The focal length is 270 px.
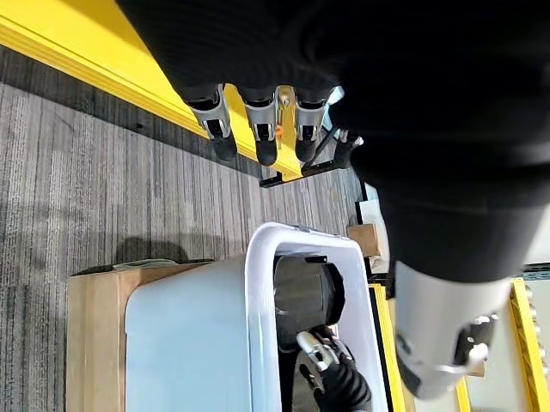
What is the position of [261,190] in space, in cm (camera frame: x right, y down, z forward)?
(-8.1, -12.8, 107.8)

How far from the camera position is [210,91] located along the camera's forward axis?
0.367 feet

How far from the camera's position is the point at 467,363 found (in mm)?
87

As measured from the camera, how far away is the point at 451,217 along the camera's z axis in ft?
0.192

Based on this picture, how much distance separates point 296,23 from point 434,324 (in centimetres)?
8.7

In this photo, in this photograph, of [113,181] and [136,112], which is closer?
[113,181]

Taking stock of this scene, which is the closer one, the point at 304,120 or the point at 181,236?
the point at 304,120

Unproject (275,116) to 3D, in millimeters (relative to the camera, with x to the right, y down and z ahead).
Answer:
(-4, -62, 157)

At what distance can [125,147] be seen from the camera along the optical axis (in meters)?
0.624

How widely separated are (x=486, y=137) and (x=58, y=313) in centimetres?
62.0

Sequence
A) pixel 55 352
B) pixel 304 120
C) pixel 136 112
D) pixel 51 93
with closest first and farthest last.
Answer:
1. pixel 304 120
2. pixel 55 352
3. pixel 51 93
4. pixel 136 112

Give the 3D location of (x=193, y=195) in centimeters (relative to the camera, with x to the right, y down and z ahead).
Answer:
(-25.4, -7.7, 77.4)

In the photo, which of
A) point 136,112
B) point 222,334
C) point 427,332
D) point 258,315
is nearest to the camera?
point 427,332

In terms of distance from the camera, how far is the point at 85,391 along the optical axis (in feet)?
1.356

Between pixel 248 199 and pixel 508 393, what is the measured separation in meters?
1.795

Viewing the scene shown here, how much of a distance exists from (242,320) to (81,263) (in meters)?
0.426

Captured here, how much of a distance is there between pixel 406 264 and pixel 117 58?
559 mm

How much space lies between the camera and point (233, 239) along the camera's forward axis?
88.3 centimetres

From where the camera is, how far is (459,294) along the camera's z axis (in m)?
0.070

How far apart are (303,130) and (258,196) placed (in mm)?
896

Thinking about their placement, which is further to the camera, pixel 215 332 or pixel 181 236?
pixel 181 236

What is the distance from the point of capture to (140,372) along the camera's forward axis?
0.361m

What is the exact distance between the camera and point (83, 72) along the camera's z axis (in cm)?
41.6
